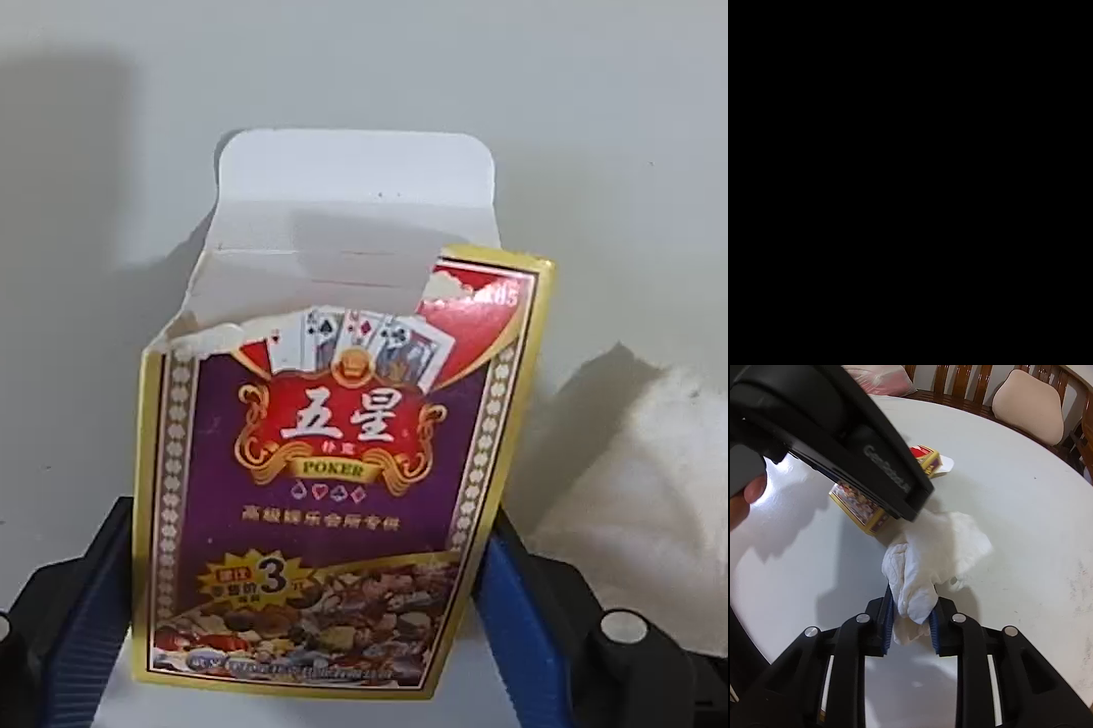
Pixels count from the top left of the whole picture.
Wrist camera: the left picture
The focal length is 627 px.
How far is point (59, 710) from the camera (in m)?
0.066
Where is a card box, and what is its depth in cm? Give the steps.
Position in the image: (328, 477)
Opposite edges: (140, 397), (519, 425)
Span in pixels = √((519 - 140)² + (425 - 397)²) = 380 px
Real span ≈ 5.7 cm
Distance from the camera = focal length × real span / span in pixels = 627 × 5.7 / 380 = 9.4 cm
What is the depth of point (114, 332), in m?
0.120
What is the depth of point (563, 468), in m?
0.128
